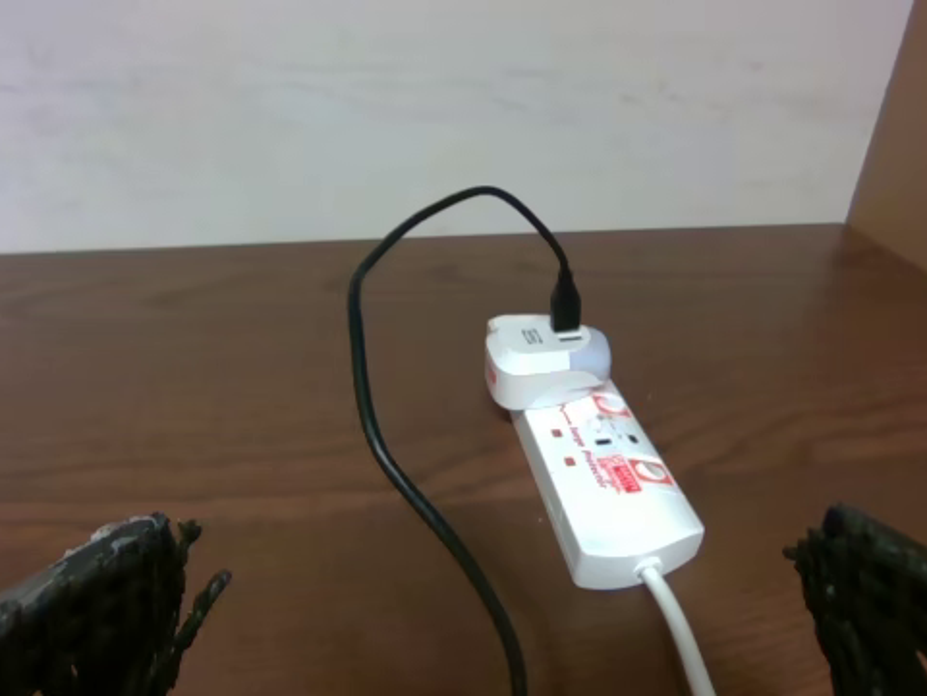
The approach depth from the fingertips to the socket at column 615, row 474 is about 18.6 cm.
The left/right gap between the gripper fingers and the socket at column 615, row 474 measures 6.5 cm to the right.
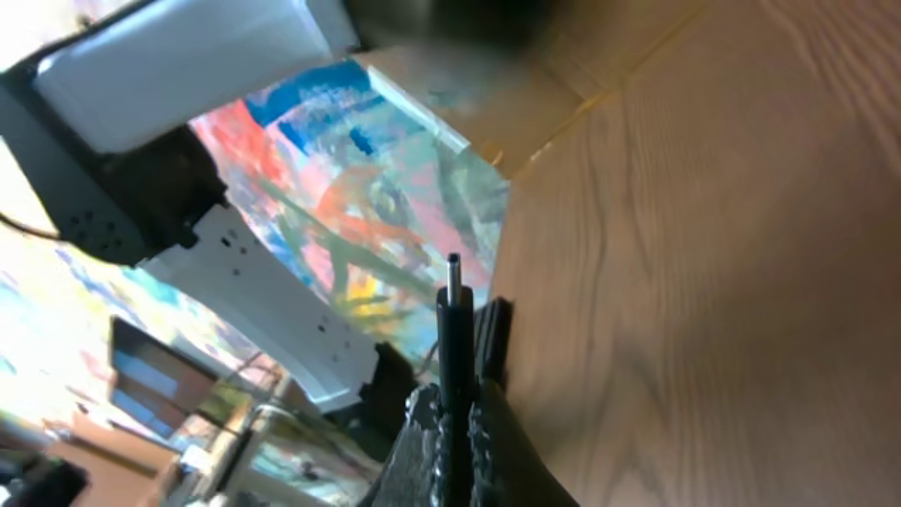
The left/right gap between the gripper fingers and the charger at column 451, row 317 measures 0.1 cm to the right.
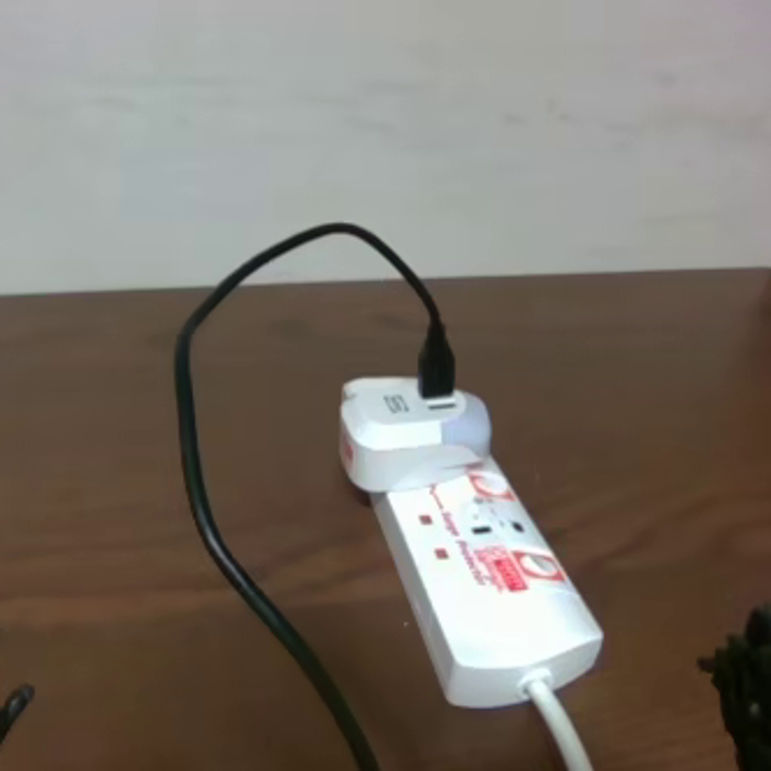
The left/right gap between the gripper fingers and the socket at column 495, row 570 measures 6.4 cm to the right.
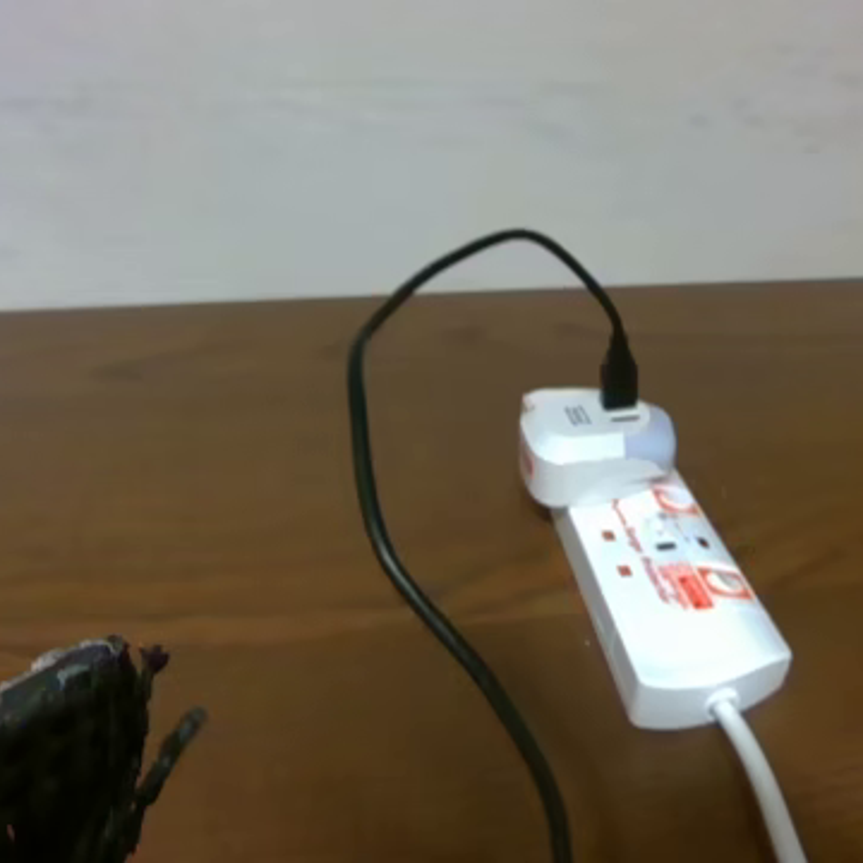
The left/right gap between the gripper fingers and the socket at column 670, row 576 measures 6.1 cm to the right.
